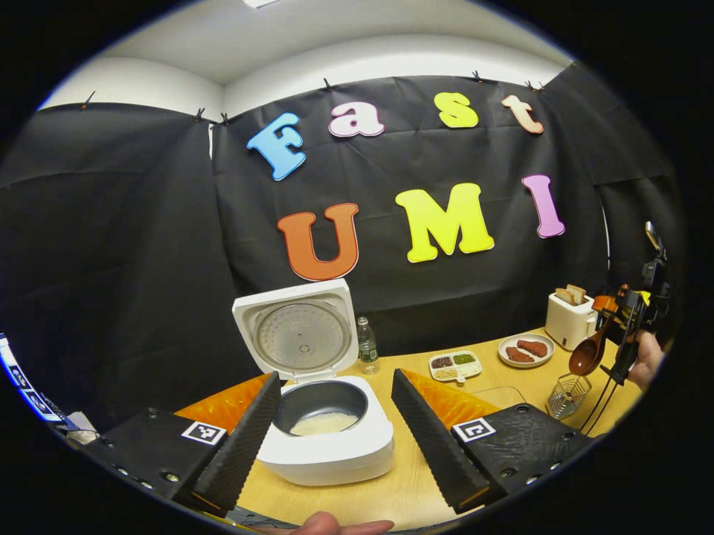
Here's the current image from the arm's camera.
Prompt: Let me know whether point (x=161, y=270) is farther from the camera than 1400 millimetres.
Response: Nope

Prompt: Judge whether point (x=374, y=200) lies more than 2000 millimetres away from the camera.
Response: Nope

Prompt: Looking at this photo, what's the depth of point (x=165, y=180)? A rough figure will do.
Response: Maybe 593 millimetres.

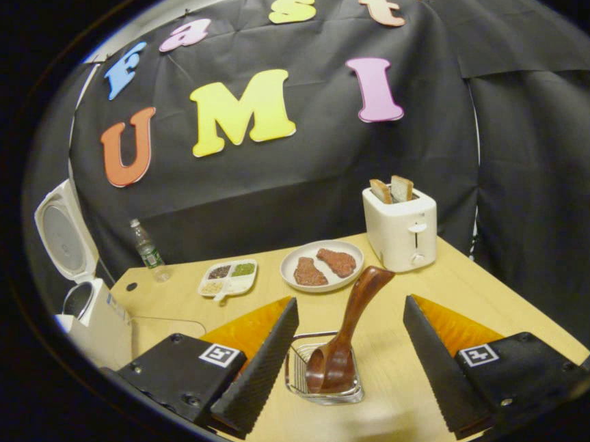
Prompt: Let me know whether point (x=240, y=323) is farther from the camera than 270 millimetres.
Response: Nope

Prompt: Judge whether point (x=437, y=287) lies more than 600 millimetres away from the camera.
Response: Nope

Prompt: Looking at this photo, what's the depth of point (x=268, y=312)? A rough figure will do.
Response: Maybe 125 millimetres.

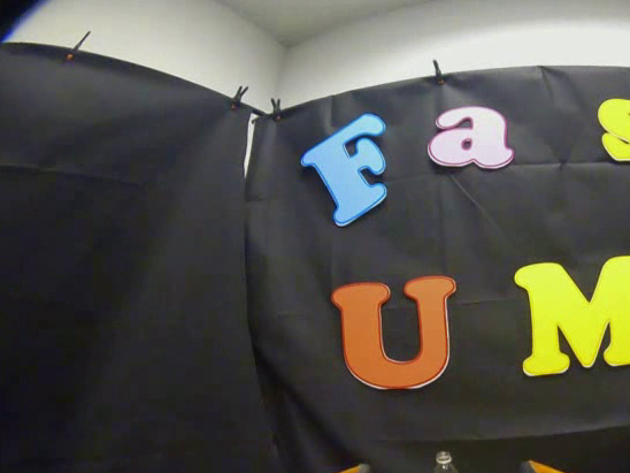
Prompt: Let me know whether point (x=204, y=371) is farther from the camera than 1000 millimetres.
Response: Nope

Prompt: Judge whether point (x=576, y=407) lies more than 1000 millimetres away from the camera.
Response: Nope

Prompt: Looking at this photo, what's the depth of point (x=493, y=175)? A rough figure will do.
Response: Maybe 831 millimetres.

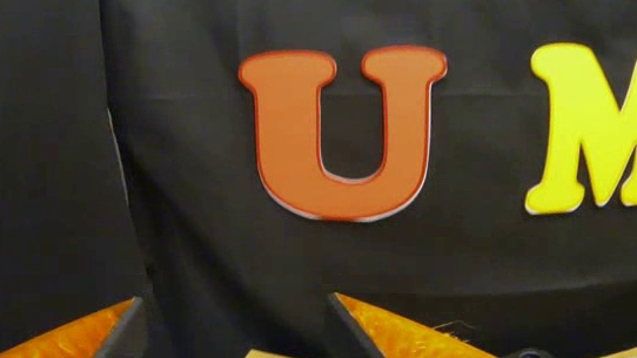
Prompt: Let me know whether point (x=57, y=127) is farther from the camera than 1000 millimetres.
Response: Nope

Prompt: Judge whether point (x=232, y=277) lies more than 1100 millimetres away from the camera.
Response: Nope

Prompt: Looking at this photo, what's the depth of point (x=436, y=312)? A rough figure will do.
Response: Maybe 578 millimetres.

